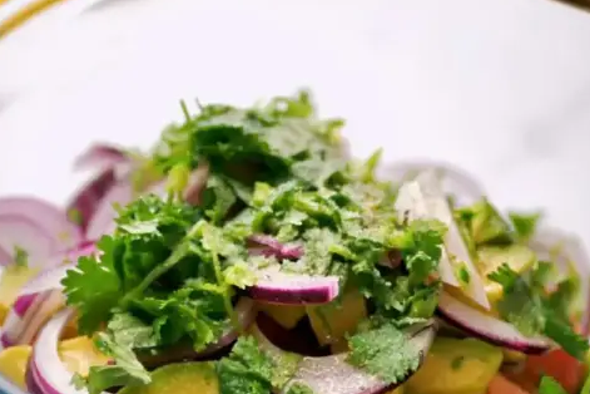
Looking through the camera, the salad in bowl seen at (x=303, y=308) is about 421 millimeters away.
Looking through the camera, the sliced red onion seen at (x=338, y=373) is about 402 millimeters away.
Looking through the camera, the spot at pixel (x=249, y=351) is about 402 millimeters away.
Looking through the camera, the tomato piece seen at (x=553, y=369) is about 438 millimeters away.
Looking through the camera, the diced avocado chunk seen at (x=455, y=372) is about 414 millimeters away.
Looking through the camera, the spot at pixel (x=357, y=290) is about 413 millimeters away.
